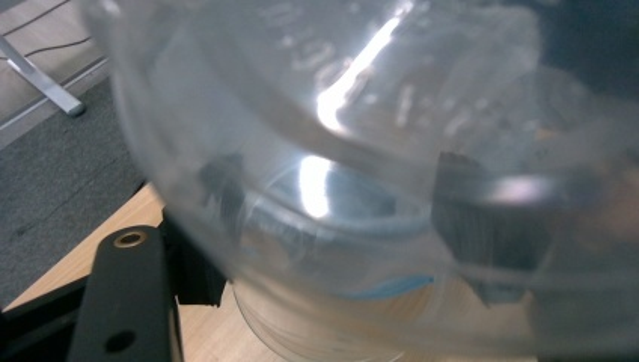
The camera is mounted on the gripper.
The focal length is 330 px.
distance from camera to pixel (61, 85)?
143.3 cm
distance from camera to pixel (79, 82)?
144.4 cm
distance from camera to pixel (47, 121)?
133.5 cm
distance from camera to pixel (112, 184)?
118.8 cm
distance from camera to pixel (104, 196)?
116.5 cm
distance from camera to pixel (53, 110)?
136.1 cm
